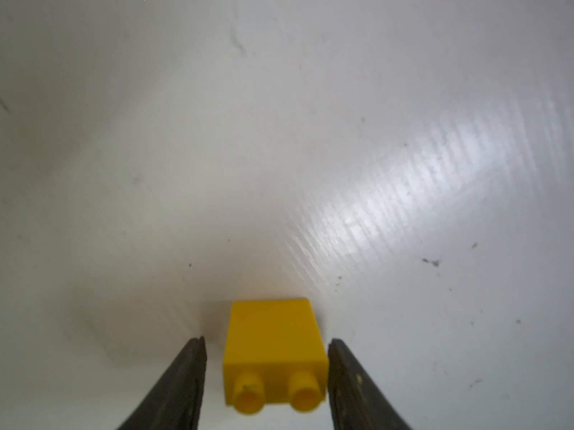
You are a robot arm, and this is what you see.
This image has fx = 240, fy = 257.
Query: State the distance between the gripper fingertips and the small yellow brick seen at (x=275, y=357).
Result: The small yellow brick seen at (x=275, y=357) sits 2.6 centimetres from the gripper's fingertips.
